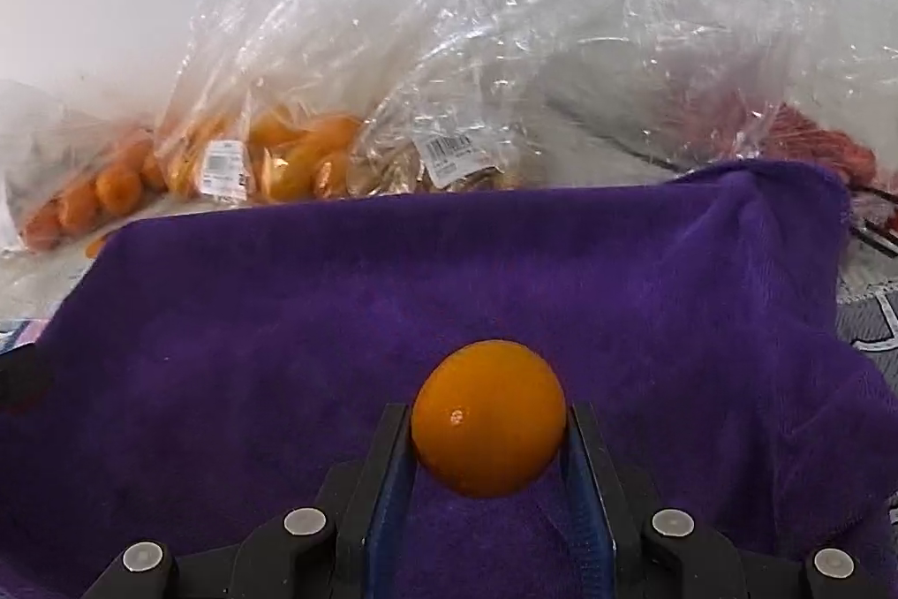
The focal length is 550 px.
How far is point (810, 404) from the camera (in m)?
0.143
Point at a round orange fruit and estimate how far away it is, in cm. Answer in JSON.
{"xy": [490, 412], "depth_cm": 10.3}
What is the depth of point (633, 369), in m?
0.196
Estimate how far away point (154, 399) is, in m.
0.206
